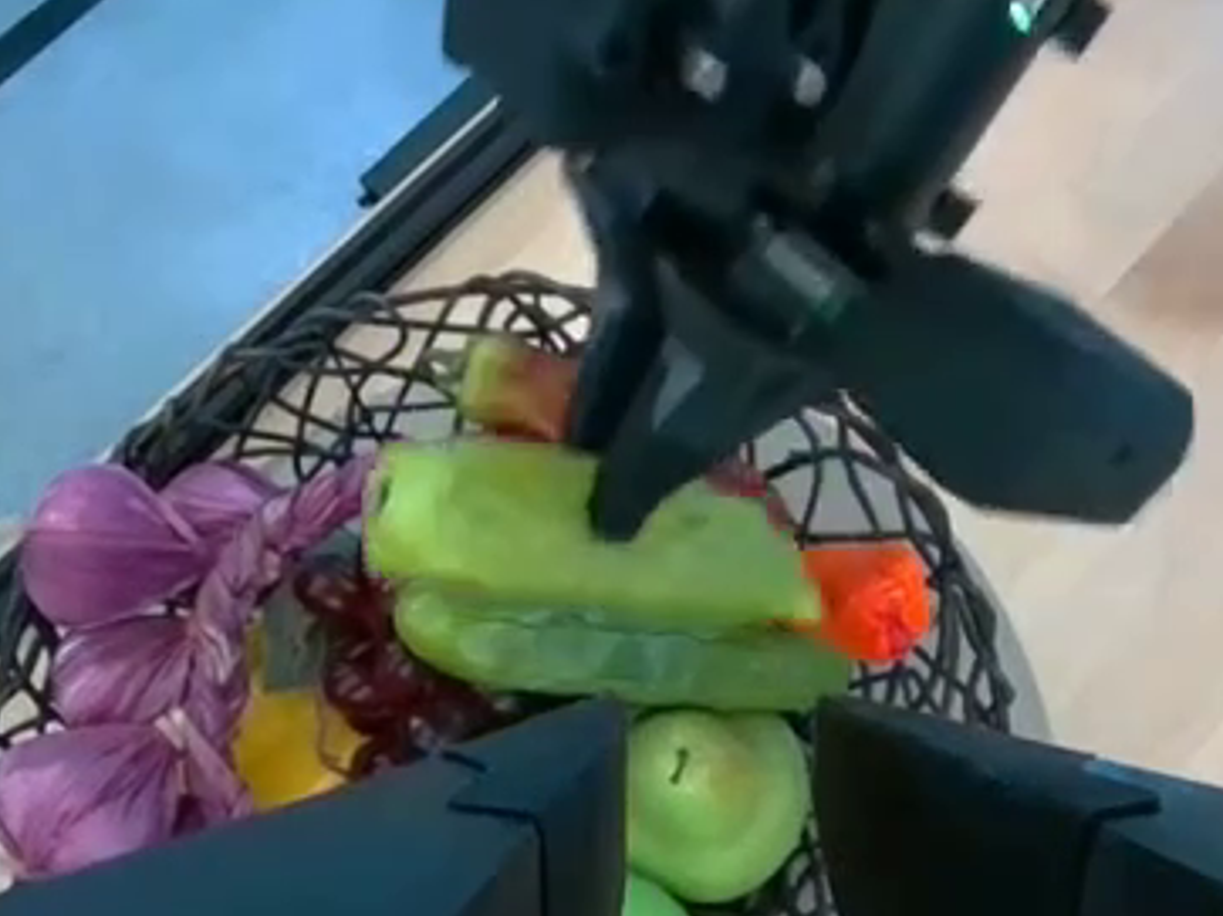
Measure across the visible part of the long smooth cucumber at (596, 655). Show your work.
Actual size ≈ 13.9 cm
Endpoints: (400, 631), (846, 687)
Apparent size = √((846 - 400)² + (687 - 631)²) = 450 px
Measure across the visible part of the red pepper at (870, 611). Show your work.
Actual size ≈ 3.5 cm
Endpoints: (865, 547), (876, 668)
Apparent size = √((876 - 865)² + (668 - 547)²) = 121 px
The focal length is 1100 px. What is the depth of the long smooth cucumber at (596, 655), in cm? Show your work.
Depth = focal length · actual size / apparent size = 1100 · 13.9 / 450 = 34.0 cm
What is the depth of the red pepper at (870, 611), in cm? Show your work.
Depth = focal length · actual size / apparent size = 1100 · 3.5 / 121 = 31.8 cm
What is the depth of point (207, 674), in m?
0.314
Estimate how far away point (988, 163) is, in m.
0.497
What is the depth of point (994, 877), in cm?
7.4
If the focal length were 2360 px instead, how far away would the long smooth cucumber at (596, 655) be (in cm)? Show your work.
Depth = focal length · actual size / apparent size = 2360 · 13.9 / 450 = 72.9 cm
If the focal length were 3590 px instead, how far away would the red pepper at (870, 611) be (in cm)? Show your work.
Depth = focal length · actual size / apparent size = 3590 · 3.5 / 121 = 103.8 cm
